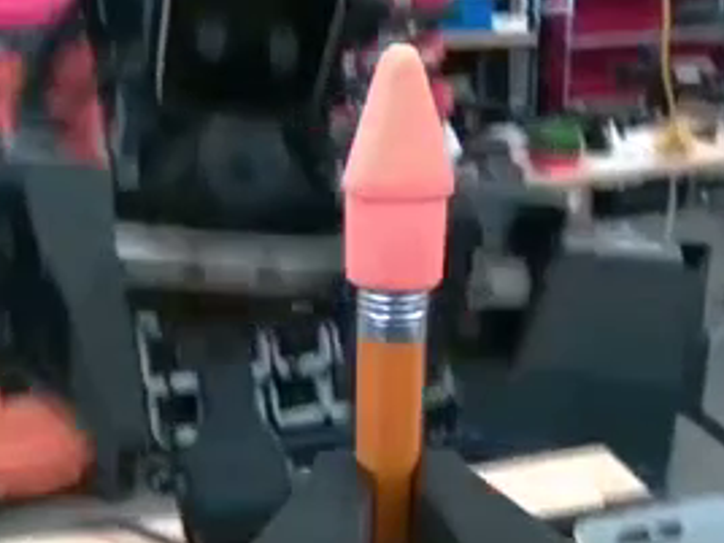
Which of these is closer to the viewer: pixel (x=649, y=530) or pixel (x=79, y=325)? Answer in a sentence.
Pixel (x=79, y=325) is the nearer one.
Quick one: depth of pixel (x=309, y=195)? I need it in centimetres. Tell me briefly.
Maybe 24 centimetres.
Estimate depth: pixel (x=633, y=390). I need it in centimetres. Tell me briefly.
213 centimetres or so.
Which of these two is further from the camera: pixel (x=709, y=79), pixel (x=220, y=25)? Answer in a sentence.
The more distant is pixel (x=709, y=79).
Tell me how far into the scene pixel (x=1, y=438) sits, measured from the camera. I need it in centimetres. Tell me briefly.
Estimated at 213 centimetres.
